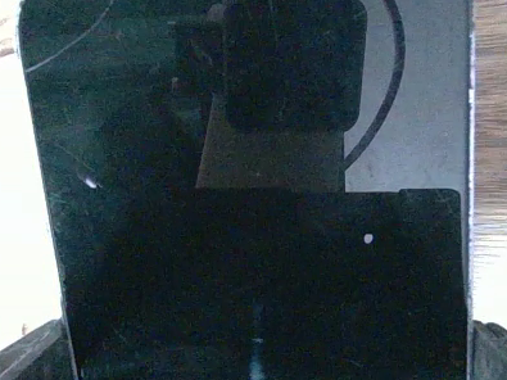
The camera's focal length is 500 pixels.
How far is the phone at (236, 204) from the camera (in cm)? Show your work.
Real size ≈ 7.1 cm
Opposite edges: (46, 204), (470, 204)
Apparent size = 470 - 46 = 424 px
Depth = focal length × real size / apparent size = 500 × 7.1 / 424 = 8.4 cm
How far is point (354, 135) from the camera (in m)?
0.081
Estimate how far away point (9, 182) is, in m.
0.221
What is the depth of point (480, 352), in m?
0.087
